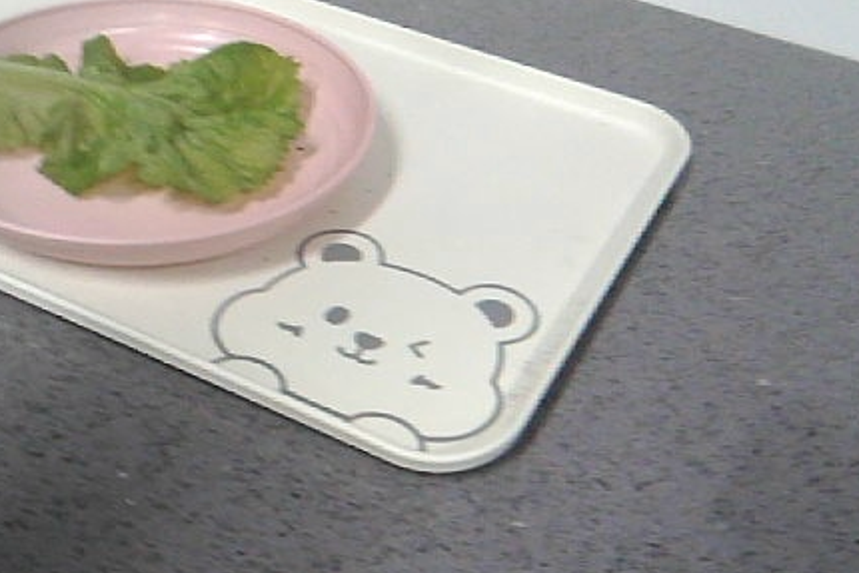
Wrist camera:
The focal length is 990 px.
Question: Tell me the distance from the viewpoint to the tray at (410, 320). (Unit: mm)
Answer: 390 millimetres

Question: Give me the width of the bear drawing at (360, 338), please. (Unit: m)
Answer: 0.103 metres

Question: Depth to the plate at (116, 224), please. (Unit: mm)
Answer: 405 millimetres

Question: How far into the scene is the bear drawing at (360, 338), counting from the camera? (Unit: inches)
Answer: 15.0 inches

